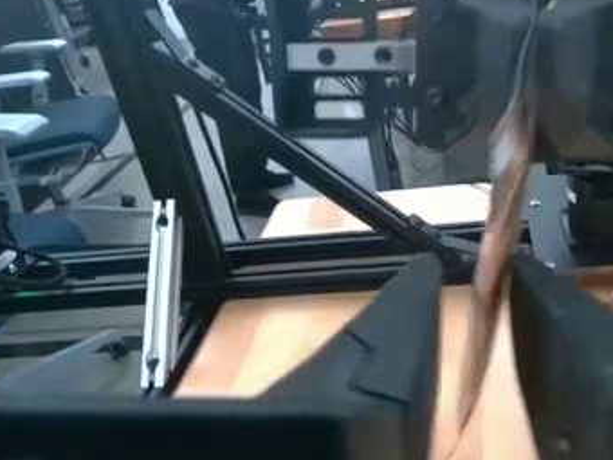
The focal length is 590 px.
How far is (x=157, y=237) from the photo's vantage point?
521 mm

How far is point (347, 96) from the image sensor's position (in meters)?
0.208

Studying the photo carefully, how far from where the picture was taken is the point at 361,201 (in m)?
0.484

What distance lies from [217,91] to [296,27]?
27.3cm

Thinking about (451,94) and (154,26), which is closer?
(451,94)

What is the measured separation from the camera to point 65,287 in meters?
0.614

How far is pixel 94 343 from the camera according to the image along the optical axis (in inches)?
70.65

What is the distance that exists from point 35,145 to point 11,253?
5.371 feet

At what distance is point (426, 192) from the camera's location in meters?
0.659

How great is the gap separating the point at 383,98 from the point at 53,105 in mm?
2490

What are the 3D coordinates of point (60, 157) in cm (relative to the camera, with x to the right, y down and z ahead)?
(-83.1, -25.5, 218.9)

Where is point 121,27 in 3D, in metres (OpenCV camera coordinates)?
(-0.133, -0.150, 0.453)

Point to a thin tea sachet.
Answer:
(498, 215)

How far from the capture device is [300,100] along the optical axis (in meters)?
0.209

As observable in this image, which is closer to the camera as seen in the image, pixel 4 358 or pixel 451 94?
pixel 451 94

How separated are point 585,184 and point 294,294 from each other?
0.275 meters

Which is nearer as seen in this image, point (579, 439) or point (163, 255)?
point (579, 439)

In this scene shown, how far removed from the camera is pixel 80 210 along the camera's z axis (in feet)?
8.358
